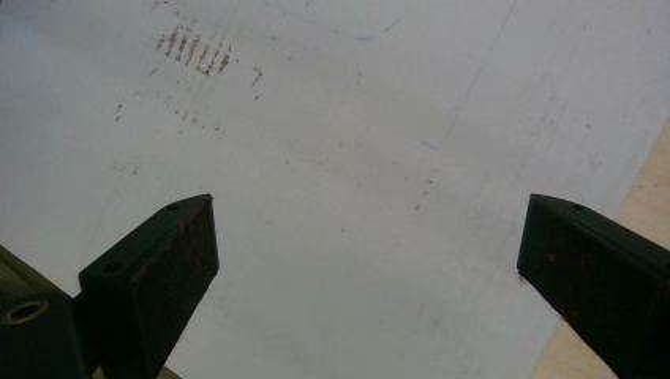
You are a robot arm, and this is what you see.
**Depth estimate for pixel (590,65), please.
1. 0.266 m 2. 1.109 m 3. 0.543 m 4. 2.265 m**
1

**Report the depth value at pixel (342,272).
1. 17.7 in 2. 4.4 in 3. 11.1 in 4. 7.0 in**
3

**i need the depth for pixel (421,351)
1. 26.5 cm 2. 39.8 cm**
1

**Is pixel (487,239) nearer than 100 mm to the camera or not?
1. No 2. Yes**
1

